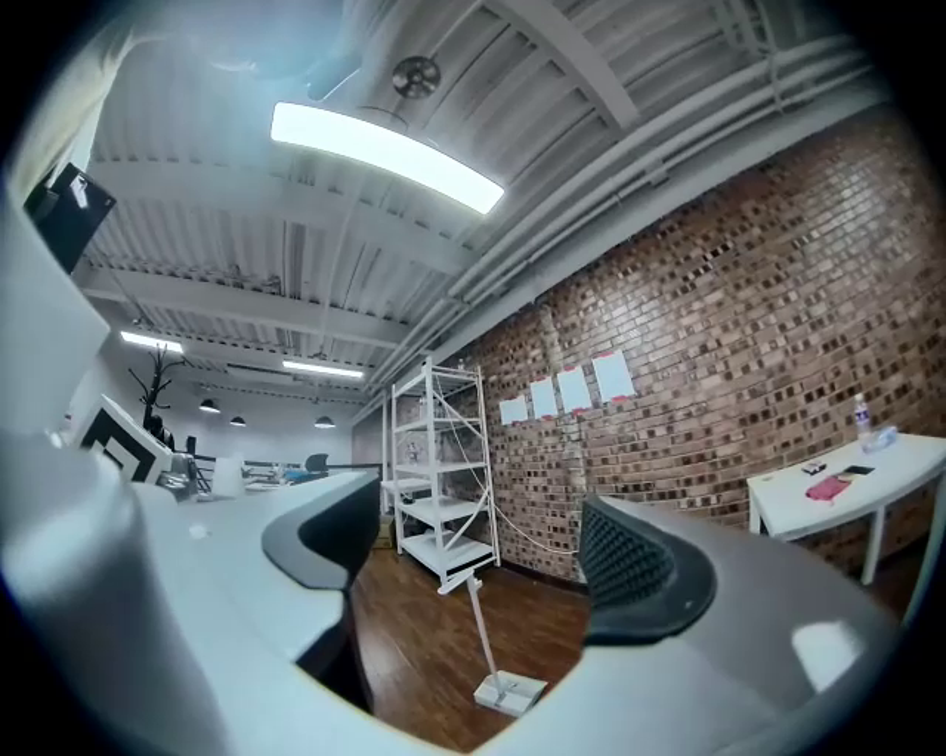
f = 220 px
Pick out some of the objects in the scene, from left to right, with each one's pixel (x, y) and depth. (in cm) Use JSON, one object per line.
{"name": "black office chair", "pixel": [315, 462], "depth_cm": 182.4}
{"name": "white metal shelf", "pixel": [402, 485], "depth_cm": 260.8}
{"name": "white metal shelf", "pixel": [438, 468], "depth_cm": 170.9}
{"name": "white metal shelf", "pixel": [441, 424], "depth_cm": 226.5}
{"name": "white metal shelf", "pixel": [450, 508], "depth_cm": 191.7}
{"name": "white metal shelf", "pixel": [464, 551], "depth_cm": 174.5}
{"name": "white paper sheet", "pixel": [513, 411], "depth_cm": 192.7}
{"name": "white paper sheet", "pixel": [544, 403], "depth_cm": 168.6}
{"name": "white paper sheet", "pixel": [571, 381], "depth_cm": 152.9}
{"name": "white paper sheet", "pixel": [615, 383], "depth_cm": 127.2}

